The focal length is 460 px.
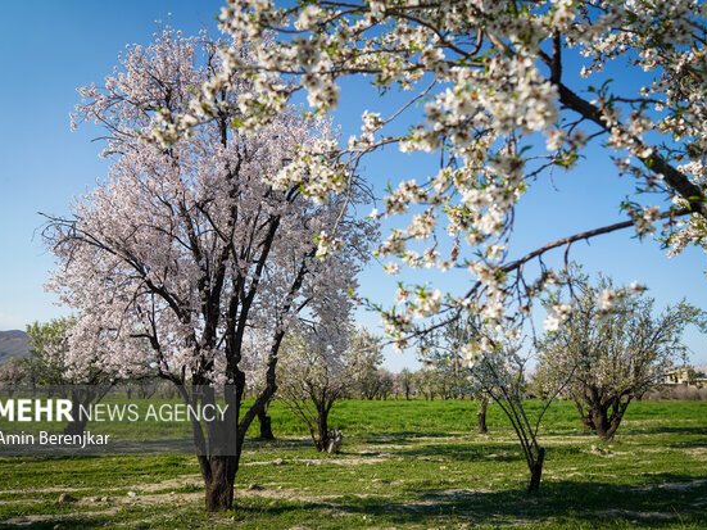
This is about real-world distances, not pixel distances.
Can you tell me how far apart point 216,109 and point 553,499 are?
11.2 metres

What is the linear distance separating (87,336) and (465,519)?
10.3 meters

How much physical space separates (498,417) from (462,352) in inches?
1553

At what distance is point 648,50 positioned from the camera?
23.4 feet

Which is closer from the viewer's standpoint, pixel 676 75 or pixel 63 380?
pixel 676 75

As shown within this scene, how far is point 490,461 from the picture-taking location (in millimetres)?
17726

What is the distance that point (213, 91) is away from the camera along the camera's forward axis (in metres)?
4.58

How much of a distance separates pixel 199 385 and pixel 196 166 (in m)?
5.73

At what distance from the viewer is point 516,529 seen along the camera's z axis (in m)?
8.75

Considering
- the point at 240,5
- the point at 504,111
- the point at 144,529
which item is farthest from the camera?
the point at 144,529

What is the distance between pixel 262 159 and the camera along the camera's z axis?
1230 centimetres

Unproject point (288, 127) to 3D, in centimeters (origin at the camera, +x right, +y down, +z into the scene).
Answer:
(-182, -380, 1284)

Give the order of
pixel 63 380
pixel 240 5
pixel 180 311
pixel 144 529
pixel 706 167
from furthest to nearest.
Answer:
pixel 63 380 → pixel 180 311 → pixel 144 529 → pixel 706 167 → pixel 240 5

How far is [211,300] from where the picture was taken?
11.8 metres

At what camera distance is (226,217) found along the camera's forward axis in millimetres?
11952

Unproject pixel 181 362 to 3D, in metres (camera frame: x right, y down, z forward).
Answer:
(-4.23, 2.39, 11.36)

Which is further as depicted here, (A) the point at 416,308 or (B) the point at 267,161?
(B) the point at 267,161

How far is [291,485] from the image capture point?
13.9 meters

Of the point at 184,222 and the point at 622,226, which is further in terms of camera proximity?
the point at 184,222

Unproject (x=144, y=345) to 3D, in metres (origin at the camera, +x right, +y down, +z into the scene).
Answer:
(-5.72, 2.21, 12.63)

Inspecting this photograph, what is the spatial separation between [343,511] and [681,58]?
10642mm

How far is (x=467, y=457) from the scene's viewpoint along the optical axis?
18829 mm

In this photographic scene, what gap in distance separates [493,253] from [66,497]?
1331 centimetres
